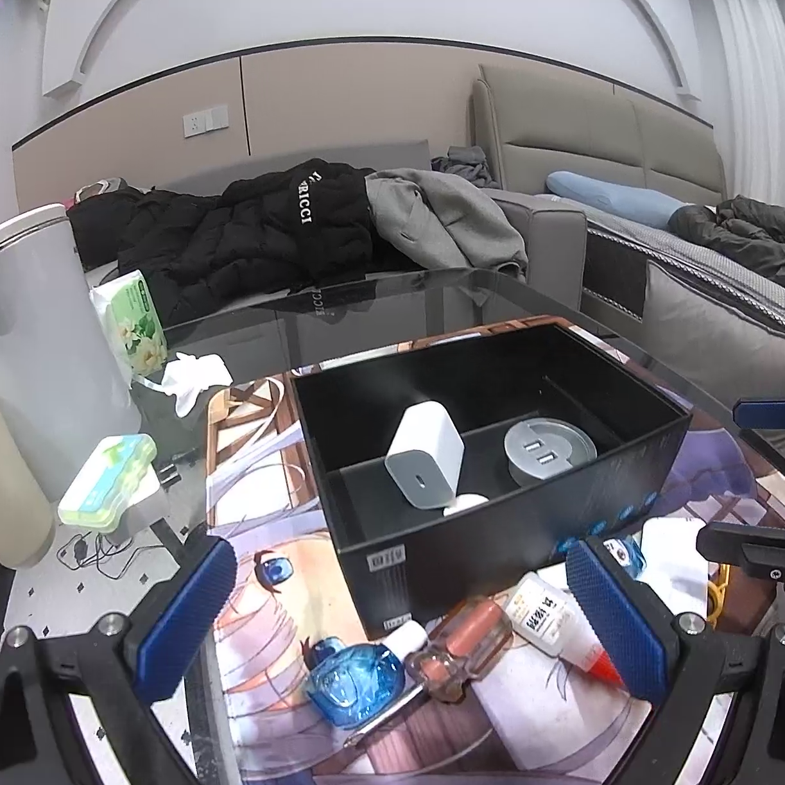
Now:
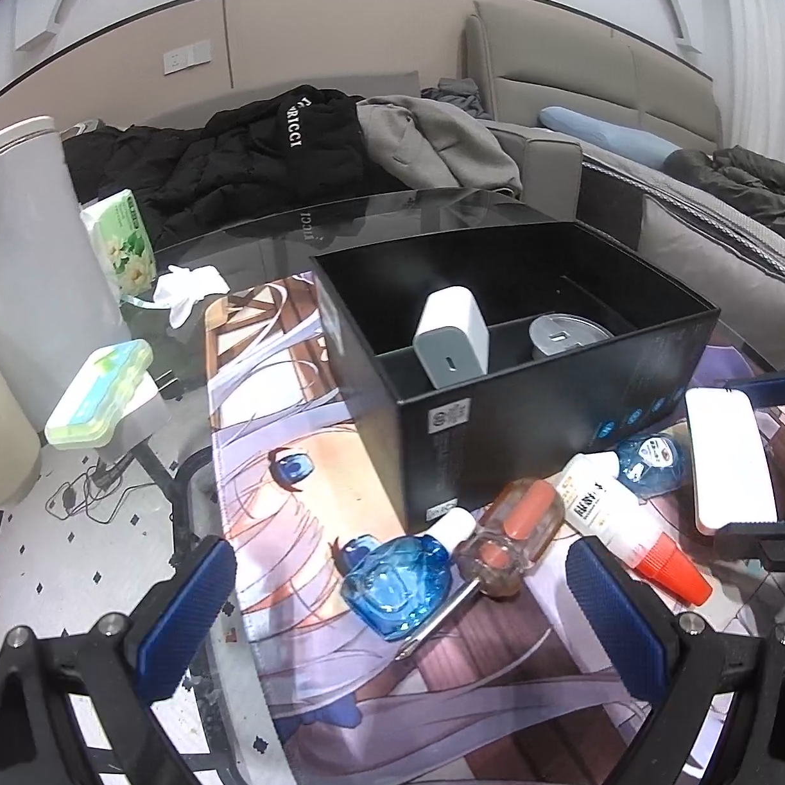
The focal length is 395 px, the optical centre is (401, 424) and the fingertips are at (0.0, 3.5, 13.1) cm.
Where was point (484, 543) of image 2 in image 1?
[428, 657]
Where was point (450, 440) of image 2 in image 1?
[395, 573]
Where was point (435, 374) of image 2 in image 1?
[406, 489]
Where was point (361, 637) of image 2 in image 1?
[321, 723]
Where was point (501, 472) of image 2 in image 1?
[455, 589]
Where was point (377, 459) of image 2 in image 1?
[343, 573]
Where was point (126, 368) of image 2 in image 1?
[132, 462]
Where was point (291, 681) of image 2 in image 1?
[259, 753]
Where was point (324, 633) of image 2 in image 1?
[290, 716]
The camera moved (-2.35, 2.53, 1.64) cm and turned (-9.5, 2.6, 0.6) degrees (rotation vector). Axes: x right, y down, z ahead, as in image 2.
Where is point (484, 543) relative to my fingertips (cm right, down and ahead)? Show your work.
Same point in image 1: (428, 657)
Lens distortion: large, but it mostly cancels out here
Without the rotation = (428, 657) rotated by (9.5, -2.6, -0.6) degrees = (411, 575)
Parallax in x = 411 − 484 = -73 px
Pixels from centre = 411 − 401 = 10 px
Depth = (focal length × move right − pixels from centre × move ahead) ÷ parallax = (395 × (-2.35) − 10 × 1.64) ÷ (-73) = (-928.25 − 16.4) ÷ (-73) = -944.65 ÷ (-73) = 12.9 cm
Right of the camera ≈ 2.8 cm
Down from the camera ≈ 4.1 cm
Offset = (right, down, depth) − fingertips = (2.8, 4.1, 12.9) − (0.0, 3.5, 13.1) = (2.8, 0.6, -0.2) cm
Between the fingers? maybe
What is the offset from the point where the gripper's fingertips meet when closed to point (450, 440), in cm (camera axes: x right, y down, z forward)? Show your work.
Same point in image 1: (395, 573)
Lens distortion: small
Without the rotation = (395, 573) rotated by (9.5, -2.6, -0.6) degrees = (379, 502)
Parallax in x = 379 − 450 = -71 px
Pixels from centre = 379 − 401 = -22 px
Depth = (focal length × move right − pixels from centre × move ahead) ÷ parallax = (395 × (-2.35) − (-22) × 1.64) ÷ (-71) = (-928.25 − (-36.08)) ÷ (-71) = -892.17 ÷ (-71) = 12.6 cm
Right of the camera = (x − centre x) × depth ÷ focal length = (450 − 401) × 12.6 ÷ 395 = 1.6 cm
Down from the camera = (y − centre y) × depth ÷ focal length = (440 − 424) × 12.6 ÷ 395 = 0.5 cm
Offset = (right, down, depth) − fingertips = (1.6, 0.5, 12.6) − (0.0, 3.5, 13.1) = (1.6, -3.0, -0.5) cm
Between the fingers? no
